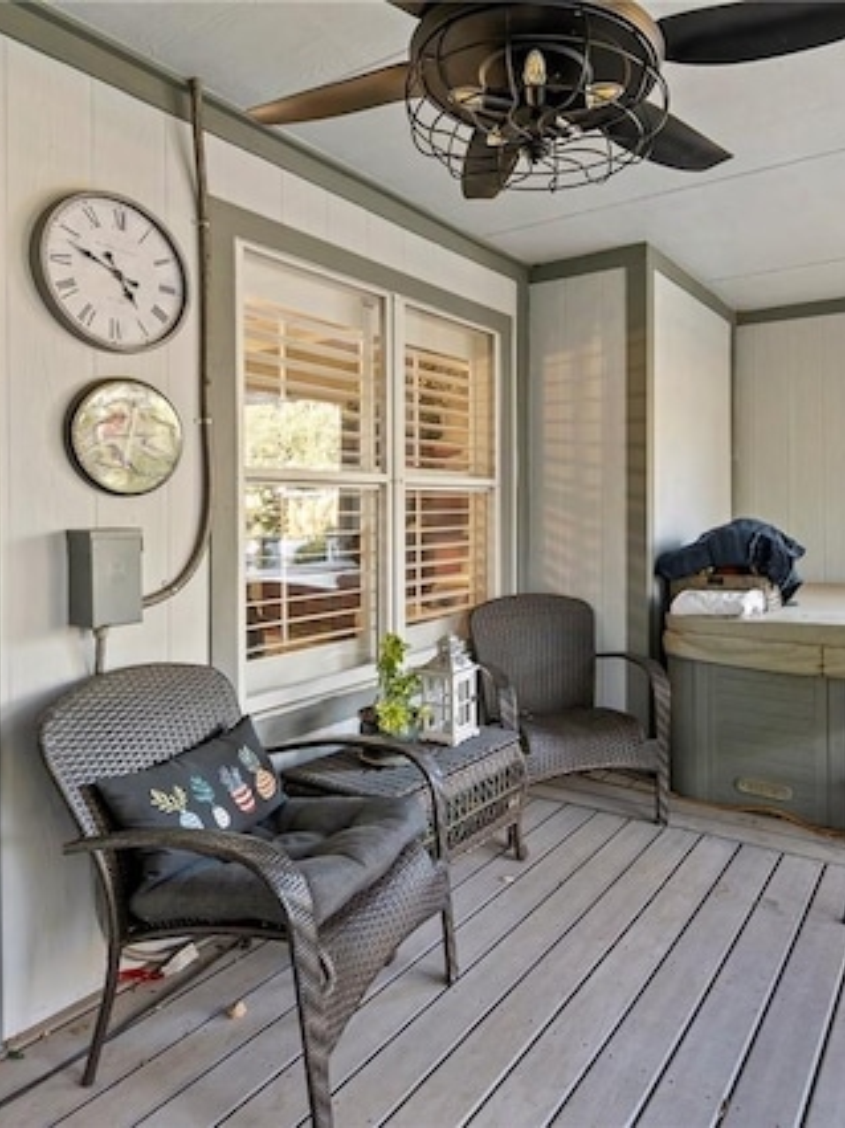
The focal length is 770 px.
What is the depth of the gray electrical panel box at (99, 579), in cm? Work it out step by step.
Edge pixels: (97, 528), (97, 632)
Actual span ≈ 28.3 cm
Span in pixels = 632 − 528 = 104 px
Depth = focal length × actual span ÷ span in pixels = 770 × 28.3 ÷ 104 = 209.5 cm
